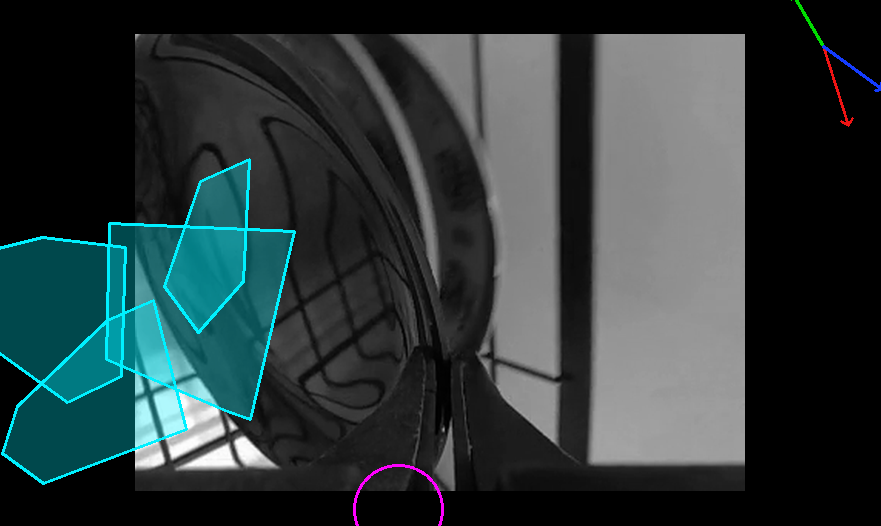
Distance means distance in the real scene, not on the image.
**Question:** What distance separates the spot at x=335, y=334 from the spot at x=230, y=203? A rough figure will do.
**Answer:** 5 centimeters

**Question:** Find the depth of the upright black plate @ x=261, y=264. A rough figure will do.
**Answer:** 19 centimeters

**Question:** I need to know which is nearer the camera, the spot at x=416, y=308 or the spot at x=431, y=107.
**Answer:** the spot at x=416, y=308

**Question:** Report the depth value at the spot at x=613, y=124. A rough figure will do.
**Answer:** 26 centimeters

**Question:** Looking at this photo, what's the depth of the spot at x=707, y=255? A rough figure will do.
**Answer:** 25 centimeters

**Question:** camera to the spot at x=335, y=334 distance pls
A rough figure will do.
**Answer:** 18 centimeters

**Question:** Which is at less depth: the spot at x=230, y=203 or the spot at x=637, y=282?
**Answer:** the spot at x=230, y=203

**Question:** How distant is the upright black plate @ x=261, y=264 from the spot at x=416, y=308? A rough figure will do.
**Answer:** 7 centimeters

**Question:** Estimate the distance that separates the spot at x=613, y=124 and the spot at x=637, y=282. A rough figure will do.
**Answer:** 7 centimeters

